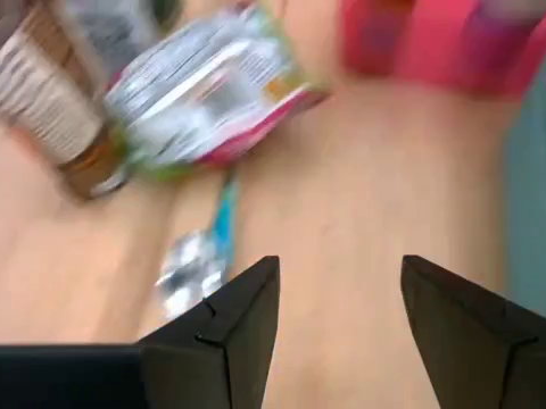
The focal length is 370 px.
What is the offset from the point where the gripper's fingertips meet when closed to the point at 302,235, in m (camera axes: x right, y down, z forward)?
(0.000, 0.002, 0.135)

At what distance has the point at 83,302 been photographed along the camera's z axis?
228 mm

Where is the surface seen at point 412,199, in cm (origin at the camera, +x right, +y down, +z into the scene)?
(9.9, -0.4, 25.3)

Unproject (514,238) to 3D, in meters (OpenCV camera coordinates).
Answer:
(0.150, 0.021, 0.214)

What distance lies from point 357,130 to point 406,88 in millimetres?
65

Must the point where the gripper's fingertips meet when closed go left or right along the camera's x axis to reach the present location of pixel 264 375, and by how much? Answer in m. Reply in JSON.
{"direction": "left", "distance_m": 0.022}

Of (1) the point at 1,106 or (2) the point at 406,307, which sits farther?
(1) the point at 1,106

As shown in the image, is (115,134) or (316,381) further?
(115,134)

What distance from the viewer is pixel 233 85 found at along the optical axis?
0.776ft

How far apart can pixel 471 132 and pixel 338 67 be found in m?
0.12

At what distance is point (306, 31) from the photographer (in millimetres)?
338

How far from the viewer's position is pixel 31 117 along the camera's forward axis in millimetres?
185

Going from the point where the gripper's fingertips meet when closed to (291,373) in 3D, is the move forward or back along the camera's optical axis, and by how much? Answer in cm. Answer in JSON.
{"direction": "forward", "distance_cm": 9.7}

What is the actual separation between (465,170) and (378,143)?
6.8 centimetres

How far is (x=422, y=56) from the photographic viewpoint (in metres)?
0.27

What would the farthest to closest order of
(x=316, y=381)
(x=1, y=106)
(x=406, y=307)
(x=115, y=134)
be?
(x=115, y=134) → (x=316, y=381) → (x=1, y=106) → (x=406, y=307)

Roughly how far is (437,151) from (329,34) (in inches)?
6.01

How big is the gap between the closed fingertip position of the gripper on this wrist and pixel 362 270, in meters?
0.13

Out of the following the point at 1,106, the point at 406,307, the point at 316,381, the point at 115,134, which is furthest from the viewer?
the point at 115,134

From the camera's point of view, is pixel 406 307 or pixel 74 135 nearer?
pixel 406 307

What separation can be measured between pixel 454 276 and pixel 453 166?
0.682 feet

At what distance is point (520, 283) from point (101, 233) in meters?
0.26

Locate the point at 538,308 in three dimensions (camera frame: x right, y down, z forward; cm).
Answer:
(13.1, 5.2, 16.9)

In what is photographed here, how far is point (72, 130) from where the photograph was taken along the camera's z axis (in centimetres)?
20.7

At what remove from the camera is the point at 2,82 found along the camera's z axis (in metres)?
0.17

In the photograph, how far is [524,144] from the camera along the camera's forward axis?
0.713ft

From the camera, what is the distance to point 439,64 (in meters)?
0.27
